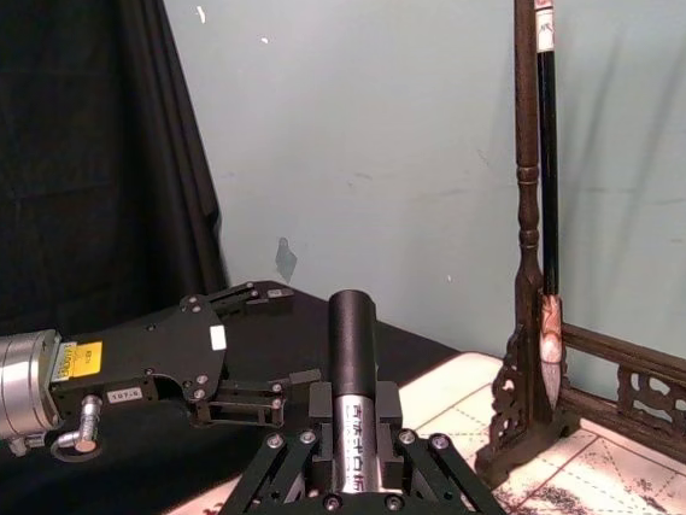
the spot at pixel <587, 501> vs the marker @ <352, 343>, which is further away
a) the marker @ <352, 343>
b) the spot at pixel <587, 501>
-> b
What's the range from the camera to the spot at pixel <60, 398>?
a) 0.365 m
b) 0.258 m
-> b
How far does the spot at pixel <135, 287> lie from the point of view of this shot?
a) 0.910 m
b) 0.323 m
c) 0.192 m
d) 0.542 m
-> a
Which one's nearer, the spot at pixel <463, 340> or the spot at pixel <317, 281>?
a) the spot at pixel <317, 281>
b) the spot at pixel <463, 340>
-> b
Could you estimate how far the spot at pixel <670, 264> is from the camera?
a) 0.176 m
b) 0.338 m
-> b
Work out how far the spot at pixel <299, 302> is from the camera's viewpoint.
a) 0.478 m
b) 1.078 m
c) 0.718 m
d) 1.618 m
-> c
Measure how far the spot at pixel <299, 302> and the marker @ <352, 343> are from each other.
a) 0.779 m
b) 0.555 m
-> b
